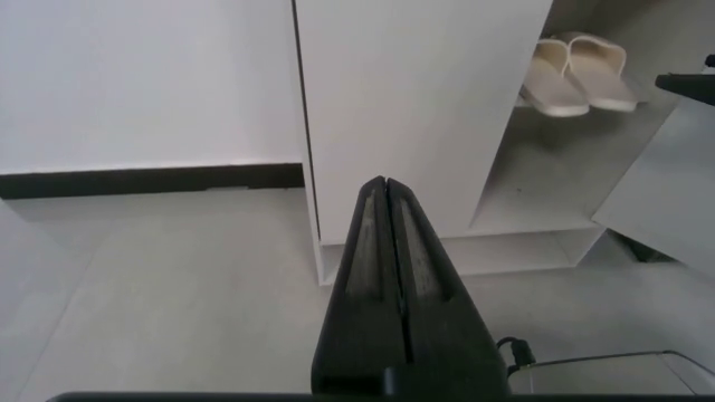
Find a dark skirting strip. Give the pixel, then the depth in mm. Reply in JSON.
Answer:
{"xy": [145, 179], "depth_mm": 714}

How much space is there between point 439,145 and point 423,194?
78 millimetres

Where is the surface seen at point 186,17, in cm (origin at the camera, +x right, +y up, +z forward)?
(-24.7, 27.3, 52.4)

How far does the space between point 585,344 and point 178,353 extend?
60.7cm

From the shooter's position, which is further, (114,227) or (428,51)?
(114,227)

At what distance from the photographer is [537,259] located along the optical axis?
0.631 meters

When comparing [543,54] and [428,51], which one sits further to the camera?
[543,54]

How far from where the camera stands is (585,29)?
1.840ft

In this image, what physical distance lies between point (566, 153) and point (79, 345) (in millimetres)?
822

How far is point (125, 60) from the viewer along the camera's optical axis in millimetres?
560

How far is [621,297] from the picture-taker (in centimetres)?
60.7

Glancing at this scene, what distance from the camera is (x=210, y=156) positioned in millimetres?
699

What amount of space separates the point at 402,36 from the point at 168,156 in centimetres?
54.2

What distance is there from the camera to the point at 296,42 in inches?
12.87

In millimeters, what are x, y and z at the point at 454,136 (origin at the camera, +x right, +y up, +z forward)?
(110, 79, 415)

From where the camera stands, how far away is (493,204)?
0.575m

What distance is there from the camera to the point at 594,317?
22.85 inches

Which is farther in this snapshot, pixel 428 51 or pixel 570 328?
pixel 570 328
